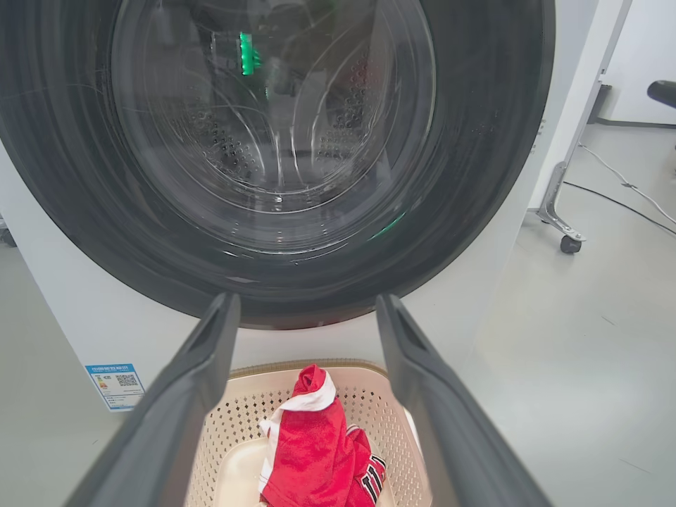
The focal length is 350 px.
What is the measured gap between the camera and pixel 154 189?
0.35m

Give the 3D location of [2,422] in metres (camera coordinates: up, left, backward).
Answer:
(-0.272, 0.542, -0.487)

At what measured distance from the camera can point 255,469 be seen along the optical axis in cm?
46.5

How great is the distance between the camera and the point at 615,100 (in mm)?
2935

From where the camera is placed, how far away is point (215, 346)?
3.12 inches

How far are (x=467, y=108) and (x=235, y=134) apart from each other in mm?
226

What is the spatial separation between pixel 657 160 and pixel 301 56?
8.903 ft

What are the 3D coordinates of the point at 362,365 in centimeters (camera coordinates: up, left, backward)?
(-15.6, -3.4, -47.1)

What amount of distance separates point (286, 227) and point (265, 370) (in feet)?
0.65

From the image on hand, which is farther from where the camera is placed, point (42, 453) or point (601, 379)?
point (601, 379)

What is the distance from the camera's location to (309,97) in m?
0.35

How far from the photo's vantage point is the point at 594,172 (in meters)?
1.85

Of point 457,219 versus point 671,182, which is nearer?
point 457,219

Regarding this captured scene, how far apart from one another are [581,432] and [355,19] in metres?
0.68

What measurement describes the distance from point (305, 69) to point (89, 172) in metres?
0.22

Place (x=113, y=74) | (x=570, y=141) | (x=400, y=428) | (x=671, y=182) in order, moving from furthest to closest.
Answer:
(x=671, y=182)
(x=570, y=141)
(x=400, y=428)
(x=113, y=74)

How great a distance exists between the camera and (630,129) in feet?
9.72

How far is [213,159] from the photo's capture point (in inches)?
14.48

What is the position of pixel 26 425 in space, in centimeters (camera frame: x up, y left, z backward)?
(-27.5, 49.9, -48.9)

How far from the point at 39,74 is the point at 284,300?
298mm

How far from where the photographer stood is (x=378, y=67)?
33.3cm

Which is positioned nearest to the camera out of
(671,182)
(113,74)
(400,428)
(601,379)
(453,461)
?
(453,461)

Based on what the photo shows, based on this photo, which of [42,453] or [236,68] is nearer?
[236,68]
